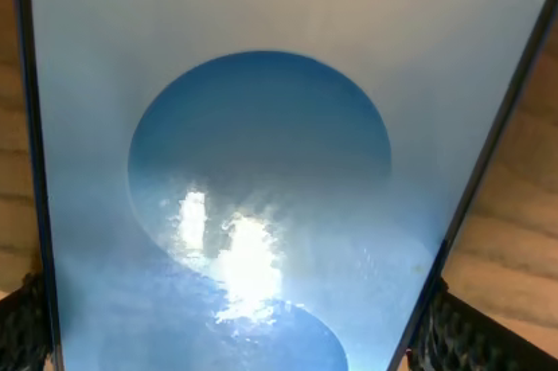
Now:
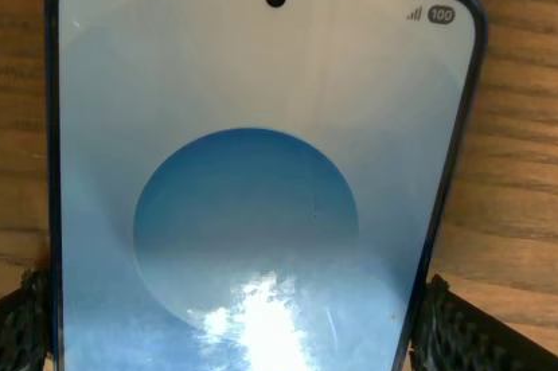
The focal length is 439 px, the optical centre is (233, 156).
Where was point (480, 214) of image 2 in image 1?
out of view
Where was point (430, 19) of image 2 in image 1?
moved
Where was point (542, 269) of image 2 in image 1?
out of view
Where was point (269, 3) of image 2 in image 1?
out of view
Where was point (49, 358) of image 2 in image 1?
on the gripper
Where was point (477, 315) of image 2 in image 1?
on the gripper
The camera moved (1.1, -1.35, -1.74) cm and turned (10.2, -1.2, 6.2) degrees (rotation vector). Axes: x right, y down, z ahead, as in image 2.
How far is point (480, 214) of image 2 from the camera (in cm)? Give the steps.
Same point in image 1: out of view, so can't triangulate
Estimated depth ≈ 9.5 cm
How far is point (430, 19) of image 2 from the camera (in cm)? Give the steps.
Same point in image 1: it moved, so can't triangulate
Estimated depth ≈ 7.1 cm
